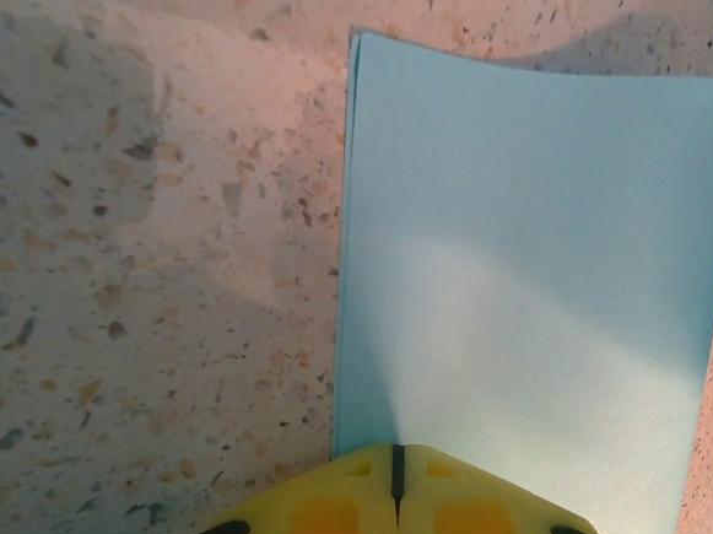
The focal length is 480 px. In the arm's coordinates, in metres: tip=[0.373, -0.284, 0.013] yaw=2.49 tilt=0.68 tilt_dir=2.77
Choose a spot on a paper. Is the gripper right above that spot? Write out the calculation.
Paper: at (540, 246)
Spot straight below the gripper: (391, 462)
Offset right in the picture ~ 0.035 m
Offset up in the picture ~ 0.040 m
Picture right, in the arm's axes = (cos(yaw), sin(yaw)) = (cos(2.49), sin(2.49)) = (-0.795, 0.606)
Picture up, in the arm's axes = (-sin(yaw), cos(yaw)) = (-0.606, -0.795)
Move = offset right * picture right + offset up * picture up = 0.035 * (-0.795, 0.606) + 0.040 * (-0.606, -0.795) = (-0.052, -0.011) m
New position = tip + move = (0.373, -0.284) + (-0.052, -0.011) = (0.321, -0.295) m
Distance to move = sqrt((-0.052)**2 + (-0.011)**2) = 0.053 m
Lined up (within 0.02 m)? 0.053 >= 0.02, so no
